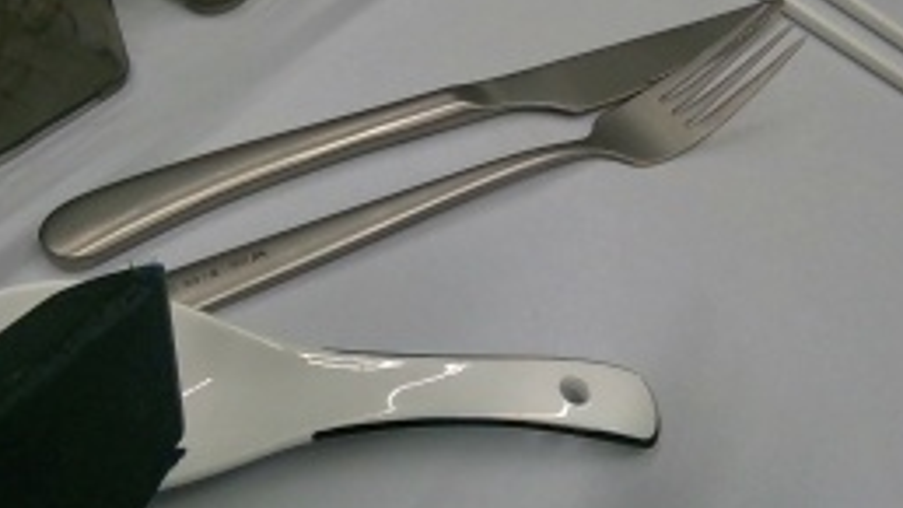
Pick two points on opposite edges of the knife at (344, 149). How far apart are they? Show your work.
Real size: about 20.8 cm
Edge pixels: (44, 241), (733, 30)
Size in the image = sqrt((733 - 44)^2 + (241 - 30)^2) = 721 px
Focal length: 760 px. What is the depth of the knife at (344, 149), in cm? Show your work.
Depth = focal length * real size / size in the image = 760 * 20.8 / 721 = 21.9 cm
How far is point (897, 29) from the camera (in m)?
0.26
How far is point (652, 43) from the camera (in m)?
0.24
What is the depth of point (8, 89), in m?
0.18
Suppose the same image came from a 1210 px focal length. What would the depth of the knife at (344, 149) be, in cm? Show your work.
Depth = focal length * real size / size in the image = 1210 * 20.8 / 721 = 34.9 cm
